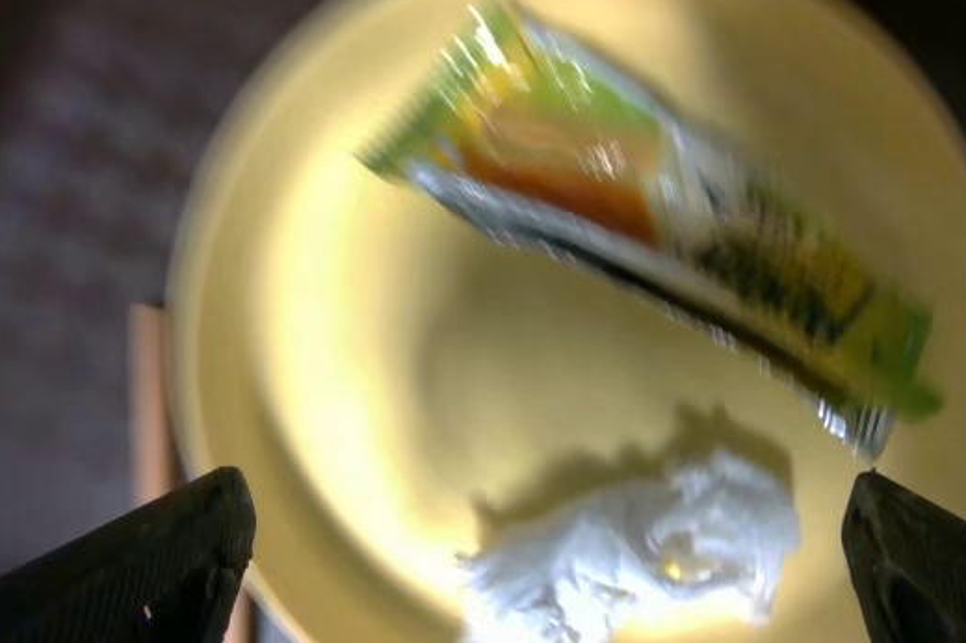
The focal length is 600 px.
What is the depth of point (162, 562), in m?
0.07
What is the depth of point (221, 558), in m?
0.09
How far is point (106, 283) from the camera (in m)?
0.15
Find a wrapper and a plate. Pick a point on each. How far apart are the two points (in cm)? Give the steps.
Wrapper: pixel (535, 140), depth ≈ 13.9 cm
Plate: pixel (428, 380), depth ≈ 14.7 cm
Offset in the image plane ≈ 6.2 cm
Depth offset = 14.7 - 13.9 = 0.8 cm
Distance = √(offset in the image plane² + depth offset²) = √(6.2² + 0.8²) = 6.3 cm
